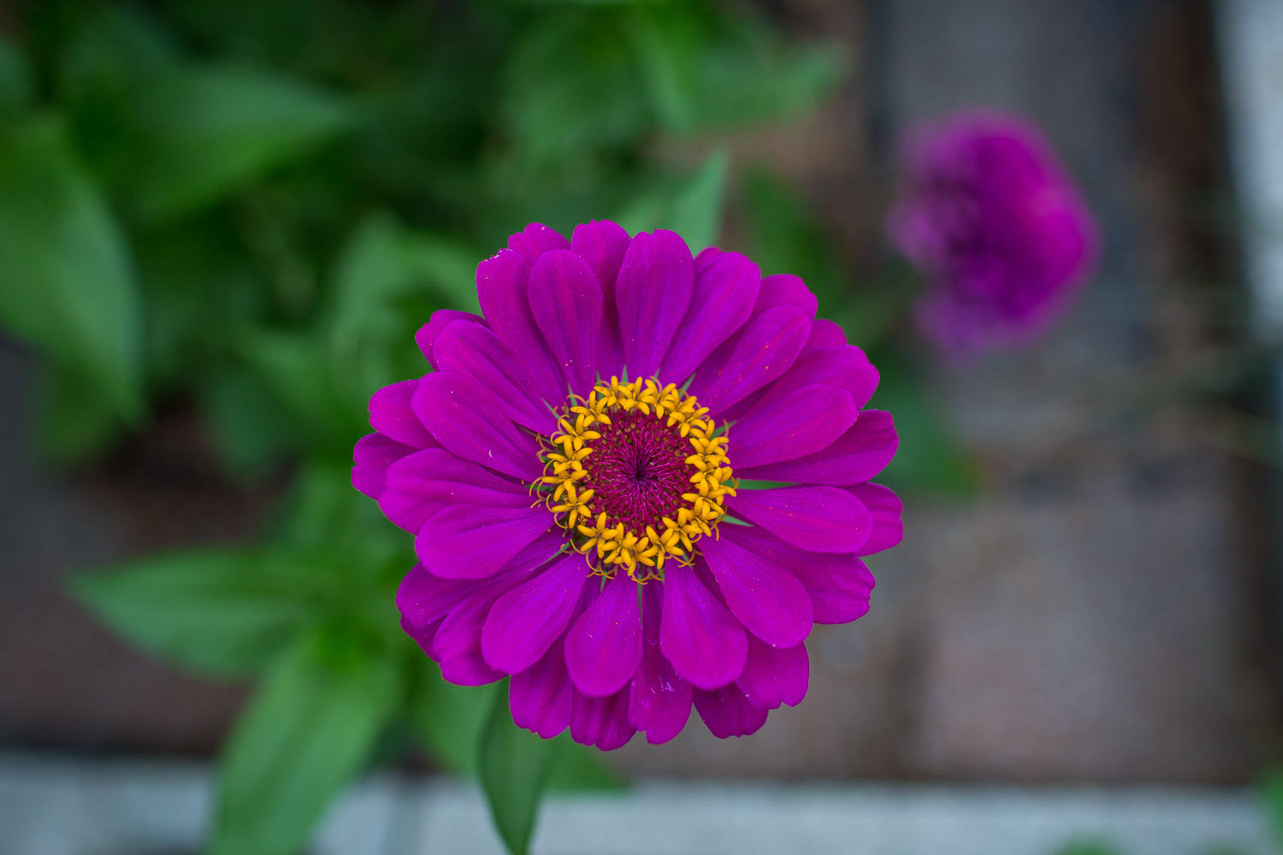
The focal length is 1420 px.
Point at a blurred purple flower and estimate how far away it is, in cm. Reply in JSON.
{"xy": [990, 231], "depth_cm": 31.4}
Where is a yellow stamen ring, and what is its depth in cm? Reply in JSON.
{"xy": [679, 505], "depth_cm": 20.6}
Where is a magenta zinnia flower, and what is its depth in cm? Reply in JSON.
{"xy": [630, 483], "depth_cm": 20.7}
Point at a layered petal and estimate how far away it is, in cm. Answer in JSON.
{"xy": [657, 681], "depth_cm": 18.7}
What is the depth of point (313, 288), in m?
0.340
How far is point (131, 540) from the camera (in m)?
0.371
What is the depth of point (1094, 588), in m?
0.384
